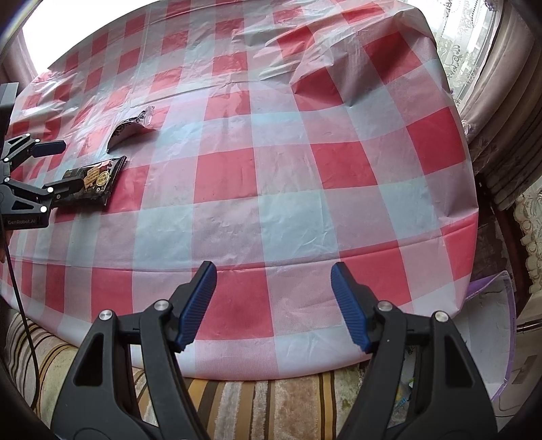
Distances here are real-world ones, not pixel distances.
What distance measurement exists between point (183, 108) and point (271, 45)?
0.17 m

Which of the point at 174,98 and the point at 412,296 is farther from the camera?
the point at 174,98

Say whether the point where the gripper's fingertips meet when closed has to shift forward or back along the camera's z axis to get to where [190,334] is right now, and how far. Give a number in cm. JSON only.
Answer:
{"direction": "back", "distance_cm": 6.1}

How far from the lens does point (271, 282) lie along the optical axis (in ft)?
0.46

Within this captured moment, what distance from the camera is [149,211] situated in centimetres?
16.4

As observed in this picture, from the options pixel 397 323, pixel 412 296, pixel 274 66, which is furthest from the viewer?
pixel 274 66

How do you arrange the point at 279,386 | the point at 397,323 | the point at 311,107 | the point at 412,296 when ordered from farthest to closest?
the point at 311,107
the point at 412,296
the point at 279,386
the point at 397,323

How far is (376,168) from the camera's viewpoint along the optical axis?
185 millimetres

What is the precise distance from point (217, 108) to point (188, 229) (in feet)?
0.51

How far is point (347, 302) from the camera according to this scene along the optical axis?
86 millimetres

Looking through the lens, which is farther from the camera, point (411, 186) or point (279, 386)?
point (411, 186)

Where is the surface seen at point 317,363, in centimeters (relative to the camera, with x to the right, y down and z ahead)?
(2.9, 10.3, 11.1)

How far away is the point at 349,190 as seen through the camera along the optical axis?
0.17m

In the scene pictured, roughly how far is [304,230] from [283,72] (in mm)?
223

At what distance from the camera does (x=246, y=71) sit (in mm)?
258

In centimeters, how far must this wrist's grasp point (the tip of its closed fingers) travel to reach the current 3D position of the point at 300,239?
3.5

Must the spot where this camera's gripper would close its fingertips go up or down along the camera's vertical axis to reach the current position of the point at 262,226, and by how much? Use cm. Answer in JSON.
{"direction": "up", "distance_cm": 2.4}

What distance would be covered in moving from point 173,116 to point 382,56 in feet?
0.86

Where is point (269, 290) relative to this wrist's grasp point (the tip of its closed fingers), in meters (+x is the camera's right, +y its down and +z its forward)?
(-0.005, 0.019, 0.009)

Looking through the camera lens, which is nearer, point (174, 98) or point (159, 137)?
point (159, 137)

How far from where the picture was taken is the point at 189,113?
22.5 cm

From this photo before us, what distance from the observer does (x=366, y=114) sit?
0.20 meters

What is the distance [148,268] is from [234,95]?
0.22 m

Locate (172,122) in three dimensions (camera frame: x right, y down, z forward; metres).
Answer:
(-0.126, -0.108, 0.219)

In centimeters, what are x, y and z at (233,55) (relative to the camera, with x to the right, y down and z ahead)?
(-6.8, -25.5, 26.8)

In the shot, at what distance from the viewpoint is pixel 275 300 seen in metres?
0.13

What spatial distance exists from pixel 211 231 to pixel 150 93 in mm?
273
